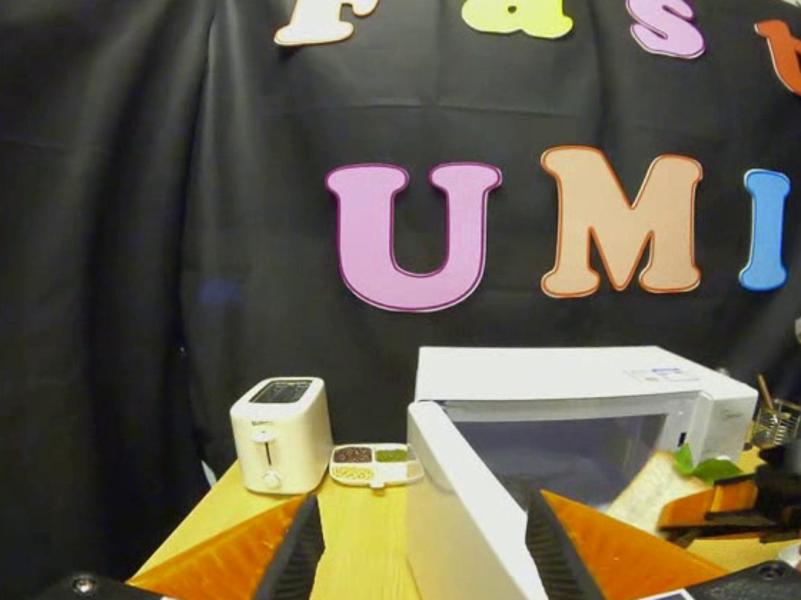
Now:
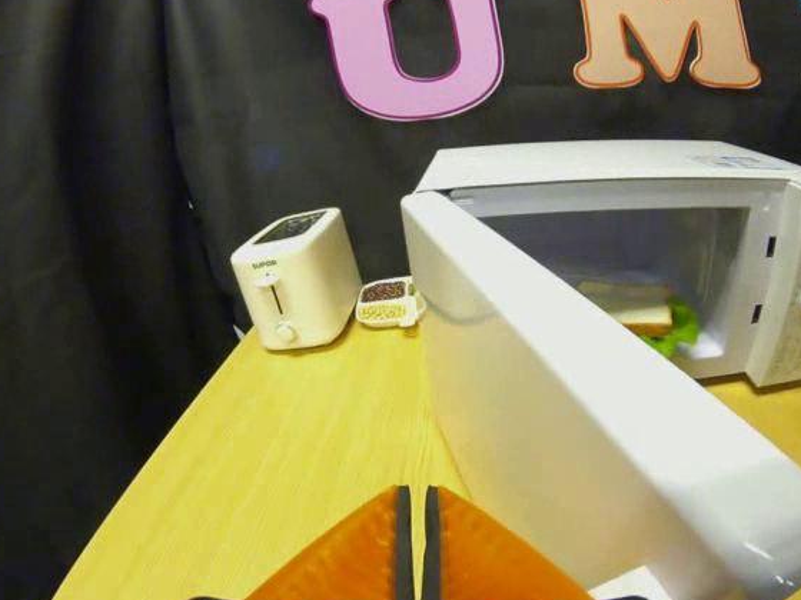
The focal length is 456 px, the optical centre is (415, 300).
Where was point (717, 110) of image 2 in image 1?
[656, 312]
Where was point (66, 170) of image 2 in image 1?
[90, 291]
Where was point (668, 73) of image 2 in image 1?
[620, 282]
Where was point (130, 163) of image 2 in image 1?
[143, 295]
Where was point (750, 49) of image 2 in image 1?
[695, 253]
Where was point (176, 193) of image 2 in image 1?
[174, 330]
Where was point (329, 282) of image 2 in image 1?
[312, 443]
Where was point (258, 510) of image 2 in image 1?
out of view
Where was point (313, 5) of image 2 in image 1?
[330, 181]
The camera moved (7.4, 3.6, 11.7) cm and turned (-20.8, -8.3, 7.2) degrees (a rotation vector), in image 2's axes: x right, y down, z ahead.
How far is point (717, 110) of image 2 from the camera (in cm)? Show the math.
In image 1: (656, 312)
Lens distortion: too large to triangulate
Depth by eye ≈ 57.1 cm
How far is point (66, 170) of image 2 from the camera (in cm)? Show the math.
In image 1: (90, 291)
Lens distortion: too large to triangulate
Depth by eye ≈ 48.0 cm
